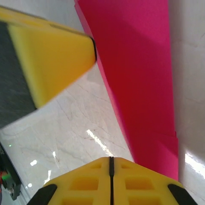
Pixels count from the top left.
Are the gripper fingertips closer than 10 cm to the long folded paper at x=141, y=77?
Yes
